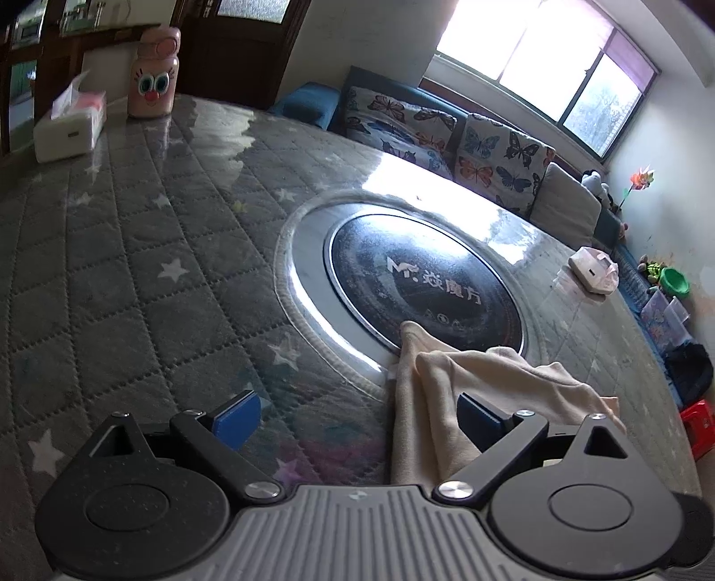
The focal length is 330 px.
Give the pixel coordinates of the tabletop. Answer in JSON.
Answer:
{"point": [134, 250]}
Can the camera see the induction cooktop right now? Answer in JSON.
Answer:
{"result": true}
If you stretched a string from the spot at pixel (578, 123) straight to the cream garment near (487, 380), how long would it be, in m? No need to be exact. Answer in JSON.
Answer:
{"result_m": 3.31}
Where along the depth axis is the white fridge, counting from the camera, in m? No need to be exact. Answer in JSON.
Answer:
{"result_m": null}
